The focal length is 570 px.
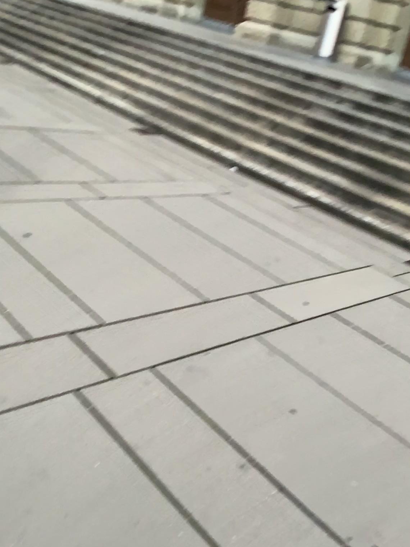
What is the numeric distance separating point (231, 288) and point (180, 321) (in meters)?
0.66

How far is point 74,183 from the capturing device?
4930 mm

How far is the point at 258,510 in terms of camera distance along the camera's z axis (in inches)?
80.2

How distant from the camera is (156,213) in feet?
15.6

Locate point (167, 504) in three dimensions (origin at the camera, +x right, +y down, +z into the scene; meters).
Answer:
(-0.13, 0.79, 1.96)

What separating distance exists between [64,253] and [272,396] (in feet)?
5.55

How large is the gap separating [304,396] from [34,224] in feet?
7.43

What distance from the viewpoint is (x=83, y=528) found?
1.79m

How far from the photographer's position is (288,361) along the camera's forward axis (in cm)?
304

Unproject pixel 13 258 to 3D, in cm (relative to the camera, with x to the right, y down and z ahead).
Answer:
(-114, -9, 341)

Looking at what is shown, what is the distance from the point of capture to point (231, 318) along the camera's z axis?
335 centimetres

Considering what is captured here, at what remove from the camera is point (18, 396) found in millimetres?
2290

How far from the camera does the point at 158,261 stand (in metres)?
3.89

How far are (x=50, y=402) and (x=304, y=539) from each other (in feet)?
3.57

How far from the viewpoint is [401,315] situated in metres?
3.96

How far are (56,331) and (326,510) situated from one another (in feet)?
4.81

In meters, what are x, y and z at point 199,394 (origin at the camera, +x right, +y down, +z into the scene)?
(-0.03, 0.54, 2.59)
